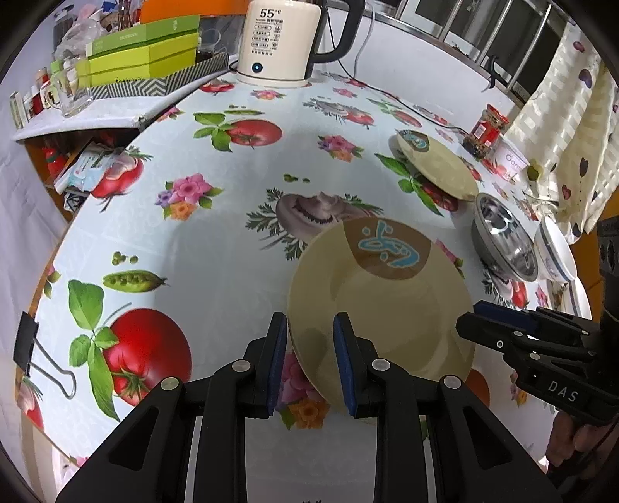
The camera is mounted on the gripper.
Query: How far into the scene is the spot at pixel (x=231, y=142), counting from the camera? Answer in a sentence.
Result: It's about 226 millimetres away.
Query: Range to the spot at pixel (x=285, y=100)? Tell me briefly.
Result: Estimated at 309 millimetres.
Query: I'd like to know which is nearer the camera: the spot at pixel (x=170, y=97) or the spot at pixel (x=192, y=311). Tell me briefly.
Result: The spot at pixel (x=192, y=311), it seems.
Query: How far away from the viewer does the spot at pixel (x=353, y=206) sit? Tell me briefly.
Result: 213 millimetres from the camera.
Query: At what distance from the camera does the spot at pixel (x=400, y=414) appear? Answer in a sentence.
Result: Its depth is about 53 millimetres.
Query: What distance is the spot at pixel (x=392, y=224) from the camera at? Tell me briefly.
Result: 179 millimetres from the camera.
